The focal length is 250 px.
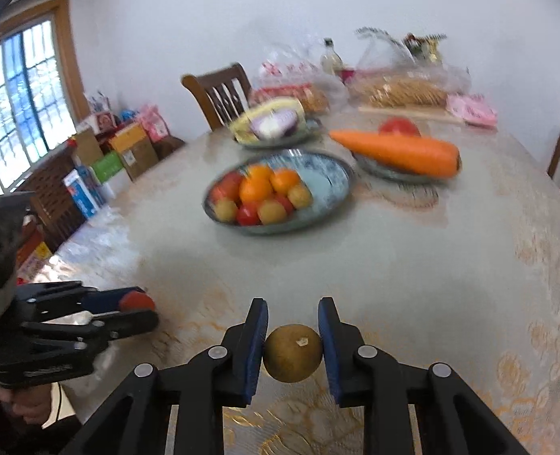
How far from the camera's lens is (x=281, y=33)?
98.1 centimetres

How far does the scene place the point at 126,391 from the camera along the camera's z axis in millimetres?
51

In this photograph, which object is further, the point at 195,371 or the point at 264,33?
the point at 264,33

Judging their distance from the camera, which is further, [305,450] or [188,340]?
[188,340]

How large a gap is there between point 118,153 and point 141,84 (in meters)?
0.600

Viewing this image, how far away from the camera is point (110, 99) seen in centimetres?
167.1

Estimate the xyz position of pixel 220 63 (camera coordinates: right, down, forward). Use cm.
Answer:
(-36.4, -97.5, 121.1)

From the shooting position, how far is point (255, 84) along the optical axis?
2.120ft

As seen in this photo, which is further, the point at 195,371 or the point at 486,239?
the point at 486,239

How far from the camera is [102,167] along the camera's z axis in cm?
133.2

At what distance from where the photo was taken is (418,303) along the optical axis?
0.493 feet

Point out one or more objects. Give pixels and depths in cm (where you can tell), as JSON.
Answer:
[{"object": "barred window", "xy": [16, 108]}, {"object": "small round brown fruit", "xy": [293, 358], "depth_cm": 9.1}]

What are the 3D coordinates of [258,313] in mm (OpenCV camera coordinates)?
(-10, 38, 105)

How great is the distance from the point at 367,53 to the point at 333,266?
2.310 ft

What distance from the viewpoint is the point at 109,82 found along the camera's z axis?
1.545 m

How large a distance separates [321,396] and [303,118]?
0.472 m

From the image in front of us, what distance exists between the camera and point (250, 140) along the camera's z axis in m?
0.434

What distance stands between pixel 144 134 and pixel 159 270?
5.942ft
